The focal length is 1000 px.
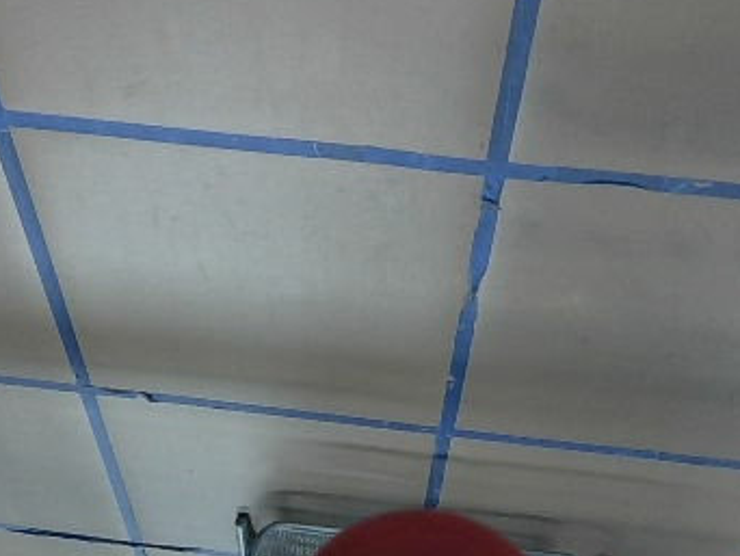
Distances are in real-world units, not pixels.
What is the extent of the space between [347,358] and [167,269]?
12.2 cm

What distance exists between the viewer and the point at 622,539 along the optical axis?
0.741m

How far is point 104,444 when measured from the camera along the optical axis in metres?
0.720

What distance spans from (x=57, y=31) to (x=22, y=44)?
0.020 m

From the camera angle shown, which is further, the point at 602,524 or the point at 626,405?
the point at 602,524

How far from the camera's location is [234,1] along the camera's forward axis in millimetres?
413

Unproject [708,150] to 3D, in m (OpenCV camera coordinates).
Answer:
(0.149, -0.056, 0.446)

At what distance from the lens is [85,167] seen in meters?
0.498

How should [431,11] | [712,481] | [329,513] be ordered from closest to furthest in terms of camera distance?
[431,11], [712,481], [329,513]

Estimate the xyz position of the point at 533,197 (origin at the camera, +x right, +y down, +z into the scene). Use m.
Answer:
(0.078, -0.038, 0.481)

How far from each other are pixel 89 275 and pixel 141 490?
0.262 meters

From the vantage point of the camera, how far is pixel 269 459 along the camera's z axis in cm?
70.9

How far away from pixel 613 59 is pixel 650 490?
36.4 centimetres

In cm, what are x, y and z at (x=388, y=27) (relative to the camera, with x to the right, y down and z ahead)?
(0.7, -10.3, 41.4)

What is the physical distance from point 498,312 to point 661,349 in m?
0.094

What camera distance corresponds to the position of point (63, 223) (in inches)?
20.98

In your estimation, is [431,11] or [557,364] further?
[557,364]

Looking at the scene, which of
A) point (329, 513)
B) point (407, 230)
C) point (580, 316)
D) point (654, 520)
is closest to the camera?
point (407, 230)

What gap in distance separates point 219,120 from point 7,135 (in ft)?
0.360

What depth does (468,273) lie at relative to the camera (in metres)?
0.528

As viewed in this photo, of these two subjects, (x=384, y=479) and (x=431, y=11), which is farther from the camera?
(x=384, y=479)

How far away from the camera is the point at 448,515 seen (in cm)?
14.9

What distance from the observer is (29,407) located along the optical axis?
0.692 m
